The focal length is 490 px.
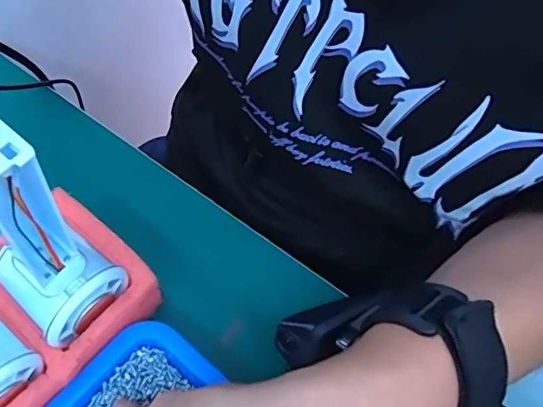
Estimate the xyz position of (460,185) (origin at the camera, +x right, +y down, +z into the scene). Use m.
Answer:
(0.097, -0.009, 0.294)

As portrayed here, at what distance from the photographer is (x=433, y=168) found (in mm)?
299

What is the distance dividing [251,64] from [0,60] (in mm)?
197

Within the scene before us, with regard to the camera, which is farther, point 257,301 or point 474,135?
point 257,301

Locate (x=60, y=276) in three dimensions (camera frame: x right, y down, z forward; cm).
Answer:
(-10.7, 3.7, 23.1)

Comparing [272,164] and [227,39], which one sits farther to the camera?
[272,164]

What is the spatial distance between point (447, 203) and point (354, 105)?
0.077 metres

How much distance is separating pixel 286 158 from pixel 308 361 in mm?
165

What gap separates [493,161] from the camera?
0.894 ft

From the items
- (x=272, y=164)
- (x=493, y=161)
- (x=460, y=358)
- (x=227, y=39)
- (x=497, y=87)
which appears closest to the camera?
(x=460, y=358)

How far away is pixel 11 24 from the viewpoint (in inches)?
17.80

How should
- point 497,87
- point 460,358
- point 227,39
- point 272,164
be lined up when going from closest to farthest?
point 460,358 < point 497,87 < point 227,39 < point 272,164

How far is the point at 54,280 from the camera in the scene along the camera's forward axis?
23.0 cm

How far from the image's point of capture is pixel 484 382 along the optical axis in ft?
0.709

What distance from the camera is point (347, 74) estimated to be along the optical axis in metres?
0.296

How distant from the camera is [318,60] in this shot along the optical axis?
29.6 centimetres

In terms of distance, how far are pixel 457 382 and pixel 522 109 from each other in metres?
0.122

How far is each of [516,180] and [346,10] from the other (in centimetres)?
11.8

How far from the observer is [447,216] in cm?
31.6

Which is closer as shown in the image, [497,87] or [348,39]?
[497,87]

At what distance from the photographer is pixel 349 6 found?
0.269 m

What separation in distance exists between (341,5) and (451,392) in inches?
7.40

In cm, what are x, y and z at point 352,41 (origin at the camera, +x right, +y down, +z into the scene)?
(3.9, -8.5, 28.2)
